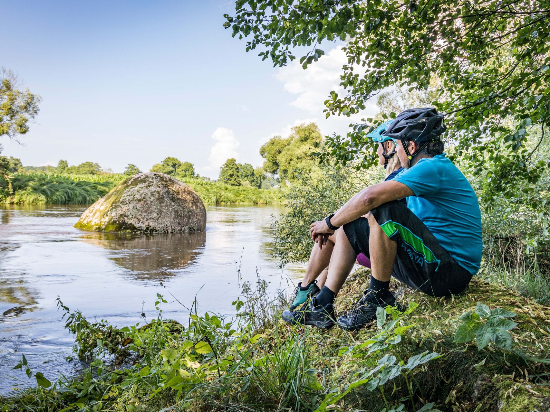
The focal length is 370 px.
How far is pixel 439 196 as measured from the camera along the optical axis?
2686 mm

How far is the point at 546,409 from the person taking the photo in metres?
1.40

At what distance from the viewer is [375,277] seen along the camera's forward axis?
2.61 meters

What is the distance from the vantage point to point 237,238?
1192 centimetres

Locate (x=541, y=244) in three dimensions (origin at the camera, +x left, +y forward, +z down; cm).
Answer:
(-375, 532, 55)

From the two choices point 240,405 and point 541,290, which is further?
point 541,290

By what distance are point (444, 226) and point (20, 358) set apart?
3.62 meters

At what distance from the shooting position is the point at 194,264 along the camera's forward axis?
7.69 m

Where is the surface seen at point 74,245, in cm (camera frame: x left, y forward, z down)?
(493, 917, 98)

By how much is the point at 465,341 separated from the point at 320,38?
331cm

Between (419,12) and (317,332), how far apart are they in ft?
11.0

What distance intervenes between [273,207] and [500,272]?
3136 cm

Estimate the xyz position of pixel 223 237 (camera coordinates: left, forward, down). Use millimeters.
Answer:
(1643, 11976, 997)

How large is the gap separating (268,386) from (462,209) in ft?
5.97

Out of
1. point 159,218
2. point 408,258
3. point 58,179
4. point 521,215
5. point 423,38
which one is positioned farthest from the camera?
point 58,179

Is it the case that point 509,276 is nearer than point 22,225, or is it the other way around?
point 509,276

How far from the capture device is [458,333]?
1700mm

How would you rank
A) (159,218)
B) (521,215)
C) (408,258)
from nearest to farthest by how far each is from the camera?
(408,258), (521,215), (159,218)

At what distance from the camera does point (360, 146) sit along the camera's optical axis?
15.1 ft

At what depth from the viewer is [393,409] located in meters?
1.51

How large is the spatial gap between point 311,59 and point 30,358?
154 inches

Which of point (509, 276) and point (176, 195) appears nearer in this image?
point (509, 276)

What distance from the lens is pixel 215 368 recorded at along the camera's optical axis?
6.46ft
